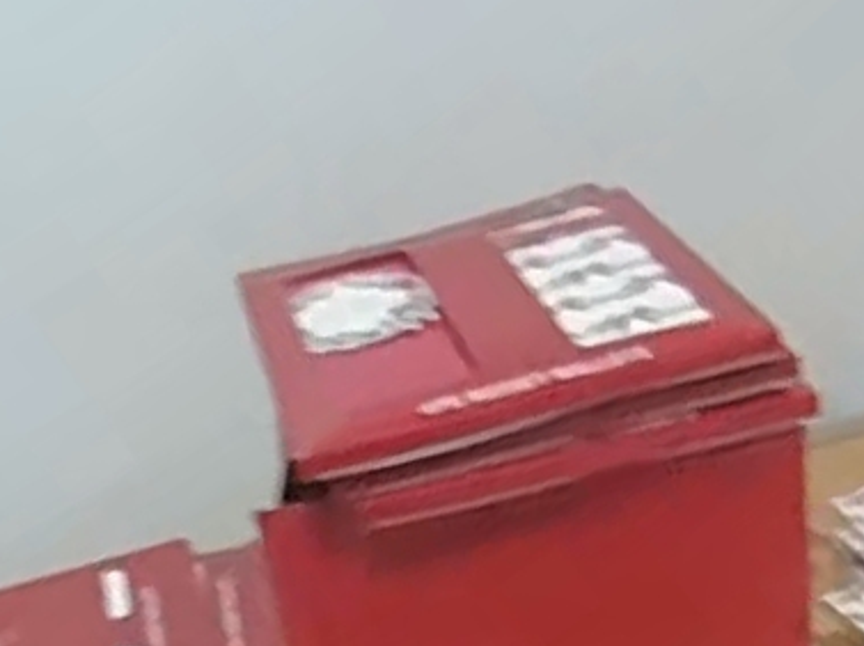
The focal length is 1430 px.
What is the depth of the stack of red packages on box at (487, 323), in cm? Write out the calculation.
Edge pixels: (280, 495), (799, 360)
Physical span: about 23.5 cm
Apparent span = sqrt((799 - 280)^2 + (495 - 360)^2) = 536 px
Distance = focal length * physical span / apparent span = 1430 * 23.5 / 536 = 62.7 cm
